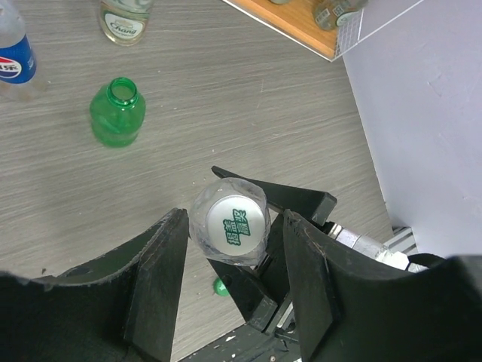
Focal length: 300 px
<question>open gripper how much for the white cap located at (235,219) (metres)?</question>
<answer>0.028 metres</answer>
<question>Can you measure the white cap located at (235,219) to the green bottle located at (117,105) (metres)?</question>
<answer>0.219 metres</answer>
